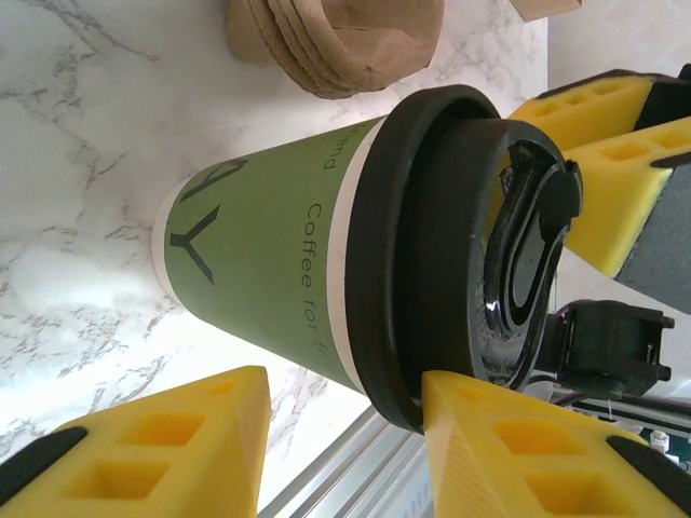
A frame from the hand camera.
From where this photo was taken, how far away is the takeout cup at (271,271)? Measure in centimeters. The estimated depth of the takeout cup at (271,271) from the camera is 10.3 centimeters.
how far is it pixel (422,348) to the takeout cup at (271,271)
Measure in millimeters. Between pixel (422,348) and the takeout cup at (271,271), the distance is 40 millimeters.
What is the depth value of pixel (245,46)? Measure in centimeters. The camera is separated from pixel (245,46) by 16.9 centimeters.
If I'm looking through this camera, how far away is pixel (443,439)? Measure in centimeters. In camera coordinates, pixel (443,439) has a depth of 7.8 centimeters.
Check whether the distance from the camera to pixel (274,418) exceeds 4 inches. Yes.
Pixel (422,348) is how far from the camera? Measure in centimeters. Pixel (422,348) has a depth from the camera of 8.8 centimeters.
